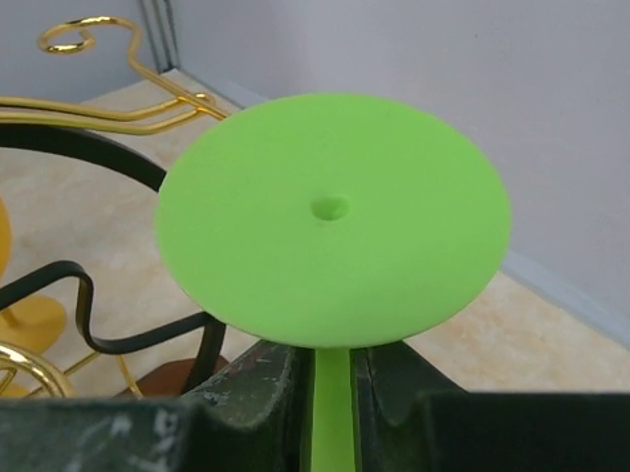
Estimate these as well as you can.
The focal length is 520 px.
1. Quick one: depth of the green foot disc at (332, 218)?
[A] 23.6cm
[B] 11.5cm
B
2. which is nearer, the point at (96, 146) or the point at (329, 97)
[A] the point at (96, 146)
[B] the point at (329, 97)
B
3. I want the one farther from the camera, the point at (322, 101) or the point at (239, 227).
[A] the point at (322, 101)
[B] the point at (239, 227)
A
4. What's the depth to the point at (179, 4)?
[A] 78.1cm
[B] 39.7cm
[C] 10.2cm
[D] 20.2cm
A
